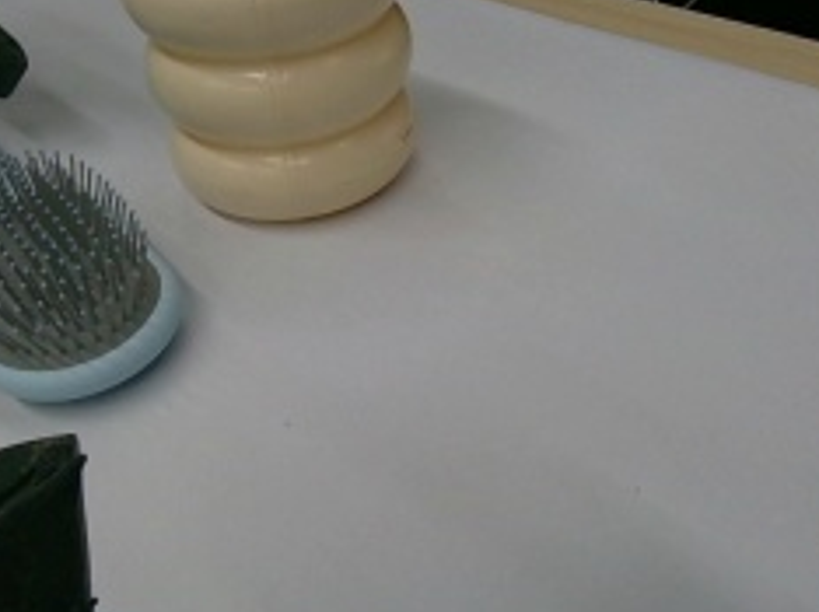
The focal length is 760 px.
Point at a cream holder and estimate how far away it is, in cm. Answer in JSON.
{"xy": [274, 57], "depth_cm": 25.4}
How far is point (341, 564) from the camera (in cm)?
20.0
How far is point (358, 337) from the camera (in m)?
0.26
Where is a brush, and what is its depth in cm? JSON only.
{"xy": [50, 274], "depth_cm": 24.2}
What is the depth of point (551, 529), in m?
0.20
